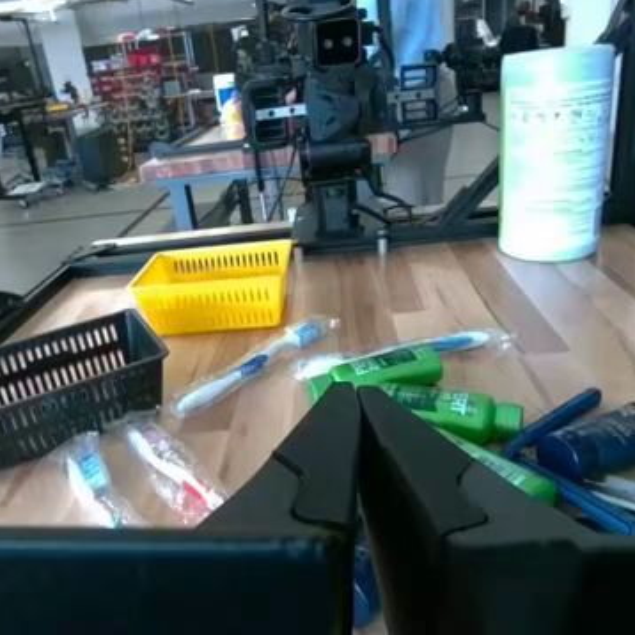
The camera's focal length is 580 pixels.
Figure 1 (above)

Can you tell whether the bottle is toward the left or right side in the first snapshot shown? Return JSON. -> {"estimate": "right"}
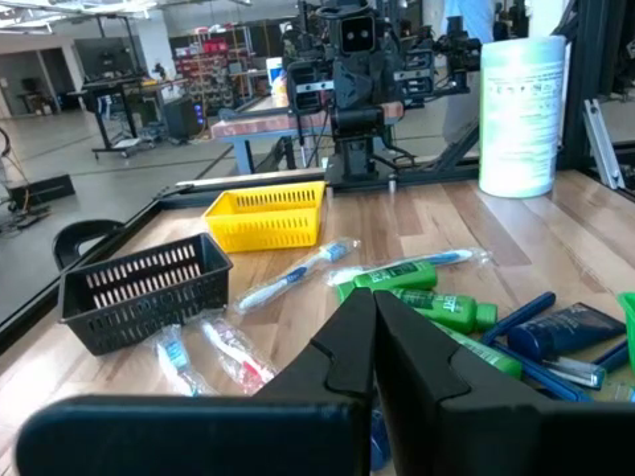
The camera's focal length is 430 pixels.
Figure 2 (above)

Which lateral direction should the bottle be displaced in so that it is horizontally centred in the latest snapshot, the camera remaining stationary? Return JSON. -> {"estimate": "left"}
